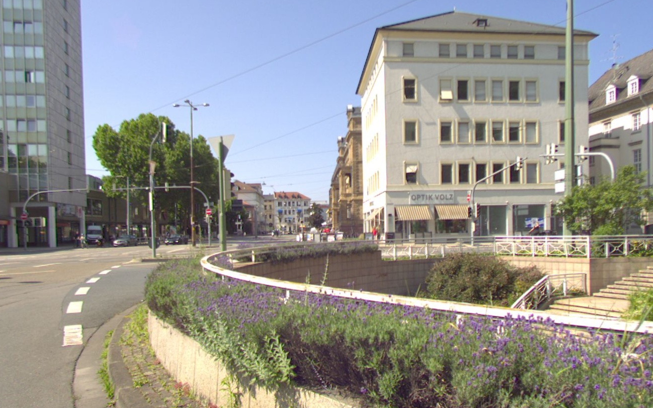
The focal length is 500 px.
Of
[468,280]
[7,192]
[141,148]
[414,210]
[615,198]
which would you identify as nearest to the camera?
[468,280]

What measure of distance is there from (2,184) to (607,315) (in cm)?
6041

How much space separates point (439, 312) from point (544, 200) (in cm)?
3061

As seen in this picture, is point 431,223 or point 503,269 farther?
point 431,223

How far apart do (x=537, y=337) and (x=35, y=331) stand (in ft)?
52.7

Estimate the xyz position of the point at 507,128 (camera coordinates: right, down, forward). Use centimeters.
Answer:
(1645, -663, 4605)

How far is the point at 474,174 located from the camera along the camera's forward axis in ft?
149

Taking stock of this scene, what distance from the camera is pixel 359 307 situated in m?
21.5

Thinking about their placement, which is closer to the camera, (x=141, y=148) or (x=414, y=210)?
(x=414, y=210)

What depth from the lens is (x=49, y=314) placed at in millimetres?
9183

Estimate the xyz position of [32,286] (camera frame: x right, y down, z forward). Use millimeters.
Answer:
(-8348, 2295, 13834)

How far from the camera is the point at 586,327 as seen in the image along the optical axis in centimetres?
1712

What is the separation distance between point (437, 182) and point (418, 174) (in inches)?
75.2

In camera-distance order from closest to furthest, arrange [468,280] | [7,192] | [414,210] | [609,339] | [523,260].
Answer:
[609,339]
[468,280]
[523,260]
[414,210]
[7,192]

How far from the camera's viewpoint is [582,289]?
20.5 meters

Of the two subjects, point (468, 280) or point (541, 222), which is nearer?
point (468, 280)

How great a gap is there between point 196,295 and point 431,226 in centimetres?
4147

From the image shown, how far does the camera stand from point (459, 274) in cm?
2035

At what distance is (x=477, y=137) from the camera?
166 ft

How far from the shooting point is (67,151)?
6308 centimetres

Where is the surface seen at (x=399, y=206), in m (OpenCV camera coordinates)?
(6.47, 0.26, 44.29)

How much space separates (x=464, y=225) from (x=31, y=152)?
161 feet

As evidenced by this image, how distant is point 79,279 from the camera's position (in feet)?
52.8
